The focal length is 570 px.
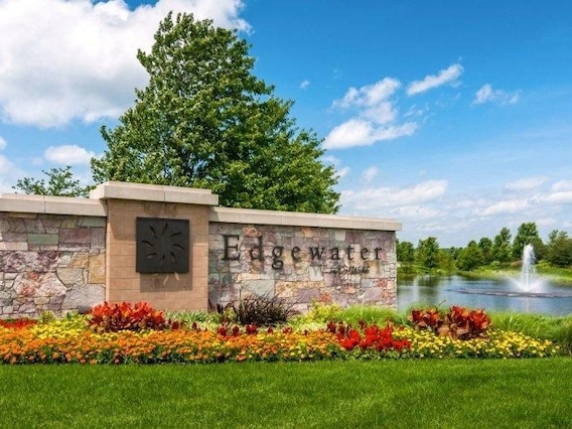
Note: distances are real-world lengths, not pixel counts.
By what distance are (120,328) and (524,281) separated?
3956cm

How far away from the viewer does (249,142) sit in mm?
19594

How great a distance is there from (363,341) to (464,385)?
5.73 feet

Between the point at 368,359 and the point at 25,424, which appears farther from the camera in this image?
the point at 368,359

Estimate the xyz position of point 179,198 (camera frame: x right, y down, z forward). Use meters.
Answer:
(-2.04, -0.30, 10.92)

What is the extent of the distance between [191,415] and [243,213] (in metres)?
7.36

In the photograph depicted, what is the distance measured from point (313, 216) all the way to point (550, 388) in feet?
25.0

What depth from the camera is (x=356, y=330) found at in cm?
817

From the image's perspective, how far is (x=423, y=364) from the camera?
7113 millimetres

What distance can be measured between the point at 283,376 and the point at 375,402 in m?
1.26

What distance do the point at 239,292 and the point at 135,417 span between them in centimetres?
730

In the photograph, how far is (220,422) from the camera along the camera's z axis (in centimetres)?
466

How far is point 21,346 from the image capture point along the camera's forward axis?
689cm

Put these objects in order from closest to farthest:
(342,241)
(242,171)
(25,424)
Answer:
(25,424) < (342,241) < (242,171)

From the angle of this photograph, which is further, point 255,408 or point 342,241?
point 342,241

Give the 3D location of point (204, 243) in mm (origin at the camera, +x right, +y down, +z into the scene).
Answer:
(-1608, 569, 11281)

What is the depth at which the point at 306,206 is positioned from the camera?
21391mm

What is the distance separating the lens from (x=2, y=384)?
18.6ft

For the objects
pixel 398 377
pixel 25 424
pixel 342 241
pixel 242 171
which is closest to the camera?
pixel 25 424

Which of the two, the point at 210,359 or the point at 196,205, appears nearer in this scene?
the point at 210,359

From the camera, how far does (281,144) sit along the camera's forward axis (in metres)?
22.1

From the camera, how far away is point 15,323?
897 centimetres

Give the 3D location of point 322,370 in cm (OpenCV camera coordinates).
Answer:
(42, 178, 649)
